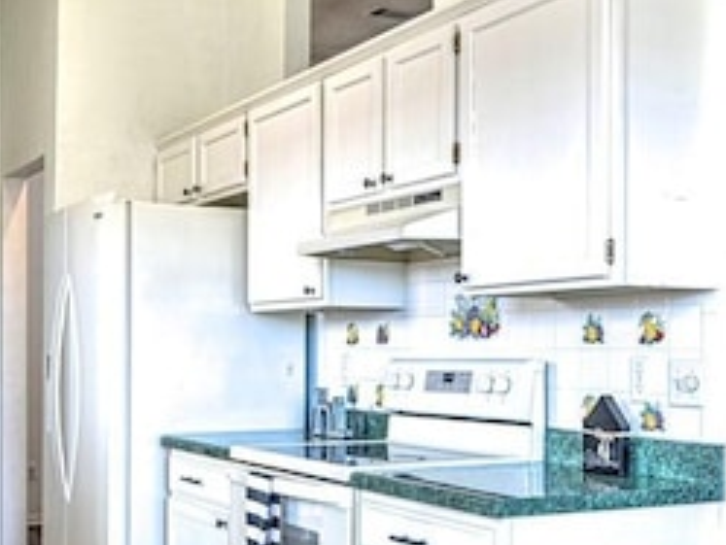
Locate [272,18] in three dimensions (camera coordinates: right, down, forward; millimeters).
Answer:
(-393, -1081, 5138)

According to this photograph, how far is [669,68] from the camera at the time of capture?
2715 millimetres

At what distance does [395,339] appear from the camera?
4049 millimetres

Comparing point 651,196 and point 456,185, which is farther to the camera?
point 456,185

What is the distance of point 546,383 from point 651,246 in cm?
69

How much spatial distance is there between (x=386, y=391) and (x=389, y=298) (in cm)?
32

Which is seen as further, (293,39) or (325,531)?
(293,39)

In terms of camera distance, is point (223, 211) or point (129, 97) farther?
point (129, 97)

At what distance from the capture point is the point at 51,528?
4.79 meters

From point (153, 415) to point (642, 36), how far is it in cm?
232

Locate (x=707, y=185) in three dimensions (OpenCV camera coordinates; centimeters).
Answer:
(79, -20, 274)

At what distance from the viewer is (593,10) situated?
2.72m

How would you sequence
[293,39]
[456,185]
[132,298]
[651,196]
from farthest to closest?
[293,39] > [132,298] > [456,185] > [651,196]

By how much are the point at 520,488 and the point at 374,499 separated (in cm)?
43

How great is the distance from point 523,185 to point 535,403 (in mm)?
654

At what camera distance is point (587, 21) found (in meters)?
2.74

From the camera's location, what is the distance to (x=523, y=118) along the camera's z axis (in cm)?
293

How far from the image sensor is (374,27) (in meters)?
6.87

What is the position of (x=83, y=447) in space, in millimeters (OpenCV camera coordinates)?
(-1079, 675, 4418)

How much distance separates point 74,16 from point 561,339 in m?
2.97

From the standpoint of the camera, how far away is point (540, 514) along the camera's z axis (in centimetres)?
243

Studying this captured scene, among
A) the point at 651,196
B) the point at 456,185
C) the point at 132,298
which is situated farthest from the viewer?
the point at 132,298

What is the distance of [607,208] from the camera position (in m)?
2.66
